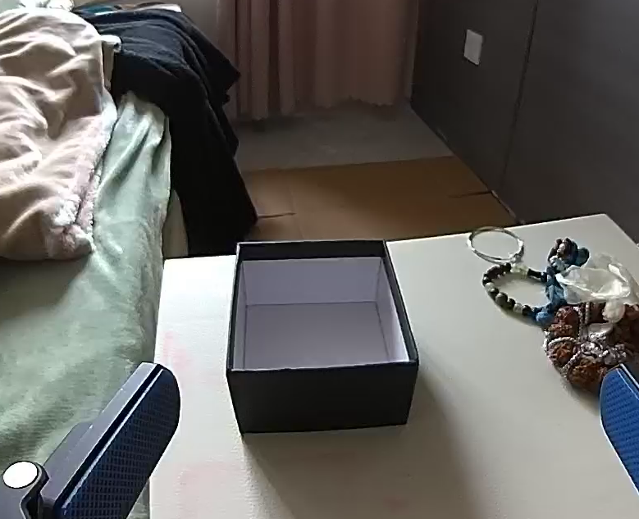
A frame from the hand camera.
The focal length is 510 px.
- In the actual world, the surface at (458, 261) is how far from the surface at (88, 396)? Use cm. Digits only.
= 31.1
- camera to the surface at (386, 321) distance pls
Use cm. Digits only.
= 33.7
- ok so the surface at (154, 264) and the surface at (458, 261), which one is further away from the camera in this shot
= surface at (154, 264)
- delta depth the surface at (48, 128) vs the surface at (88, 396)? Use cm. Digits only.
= 25.8
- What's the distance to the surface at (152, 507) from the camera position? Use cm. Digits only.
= 24.5
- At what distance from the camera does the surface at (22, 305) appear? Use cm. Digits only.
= 36.6
